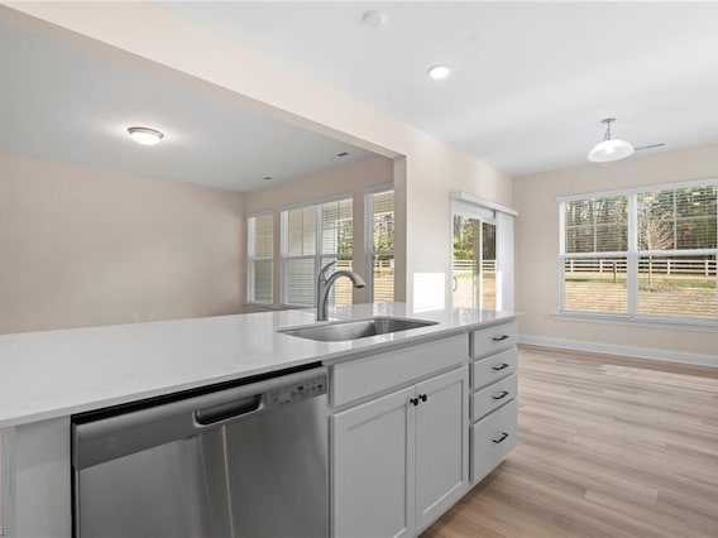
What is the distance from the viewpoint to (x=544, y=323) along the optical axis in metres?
5.82

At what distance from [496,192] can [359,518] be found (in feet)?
17.2

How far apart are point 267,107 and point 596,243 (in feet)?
15.9

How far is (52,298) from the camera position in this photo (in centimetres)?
527

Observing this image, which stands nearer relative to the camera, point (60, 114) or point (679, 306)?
point (60, 114)

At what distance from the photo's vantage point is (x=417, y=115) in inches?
148

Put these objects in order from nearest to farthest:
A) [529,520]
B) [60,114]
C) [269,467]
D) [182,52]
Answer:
[269,467] → [529,520] → [182,52] → [60,114]

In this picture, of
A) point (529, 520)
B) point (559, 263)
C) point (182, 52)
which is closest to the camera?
point (529, 520)

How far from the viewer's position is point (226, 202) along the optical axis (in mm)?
7157

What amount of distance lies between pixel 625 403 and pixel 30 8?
15.4 ft

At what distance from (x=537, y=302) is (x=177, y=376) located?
5.91 meters

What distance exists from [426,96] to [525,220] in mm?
3455

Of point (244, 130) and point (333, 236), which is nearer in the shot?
point (244, 130)

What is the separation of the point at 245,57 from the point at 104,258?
4537 mm

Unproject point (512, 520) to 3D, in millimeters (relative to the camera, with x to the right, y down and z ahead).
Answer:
(698, 1148, 1747)

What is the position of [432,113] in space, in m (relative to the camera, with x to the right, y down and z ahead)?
(0.71, -1.51, 3.70)

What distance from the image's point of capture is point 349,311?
7.81 feet

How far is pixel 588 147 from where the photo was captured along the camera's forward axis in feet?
15.3

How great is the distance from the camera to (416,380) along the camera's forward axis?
1529mm

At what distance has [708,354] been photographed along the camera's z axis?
15.0 feet

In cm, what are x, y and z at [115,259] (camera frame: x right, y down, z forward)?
(-375, -15, 582)

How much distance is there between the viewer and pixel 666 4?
222 cm

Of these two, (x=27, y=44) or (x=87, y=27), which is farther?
(x=27, y=44)
